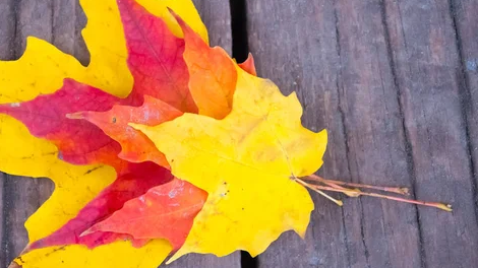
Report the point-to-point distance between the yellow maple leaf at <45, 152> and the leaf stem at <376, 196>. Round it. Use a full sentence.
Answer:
The 3D distance between the yellow maple leaf at <45, 152> and the leaf stem at <376, 196> comes to 4 inches.
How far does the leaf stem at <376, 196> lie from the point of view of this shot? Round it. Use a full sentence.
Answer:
The leaf stem at <376, 196> appears at a camera distance of 12 inches.
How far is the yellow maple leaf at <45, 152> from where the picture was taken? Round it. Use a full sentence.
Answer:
Along the camera's viewing axis, the yellow maple leaf at <45, 152> is 12 inches out.
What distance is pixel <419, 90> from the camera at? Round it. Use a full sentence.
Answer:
The depth at pixel <419, 90> is 12 inches.
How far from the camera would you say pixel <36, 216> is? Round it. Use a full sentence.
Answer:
Pixel <36, 216> has a depth from the camera of 11 inches.
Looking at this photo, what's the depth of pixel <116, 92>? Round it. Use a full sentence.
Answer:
From the lens, pixel <116, 92> is about 11 inches away.
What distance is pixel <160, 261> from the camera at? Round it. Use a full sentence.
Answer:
The depth of pixel <160, 261> is 11 inches.
